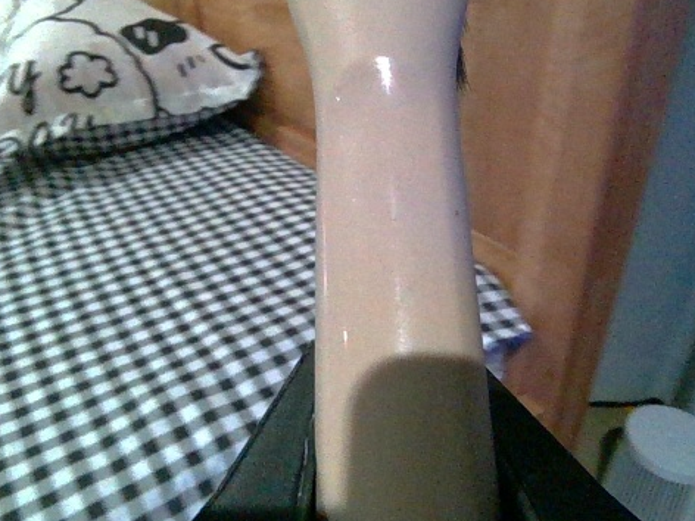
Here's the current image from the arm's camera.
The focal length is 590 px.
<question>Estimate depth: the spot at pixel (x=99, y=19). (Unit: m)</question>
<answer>approx. 0.744m</answer>
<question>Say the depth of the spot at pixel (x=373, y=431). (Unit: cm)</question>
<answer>approx. 7.2cm</answer>
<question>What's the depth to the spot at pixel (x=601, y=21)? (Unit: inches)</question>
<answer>approx. 14.4in</answer>
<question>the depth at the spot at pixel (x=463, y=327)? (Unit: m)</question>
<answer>approx. 0.078m</answer>
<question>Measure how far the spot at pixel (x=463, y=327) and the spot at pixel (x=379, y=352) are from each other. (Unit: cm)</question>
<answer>approx. 1.2cm</answer>
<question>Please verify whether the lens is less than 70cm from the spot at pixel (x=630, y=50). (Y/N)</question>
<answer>Y</answer>
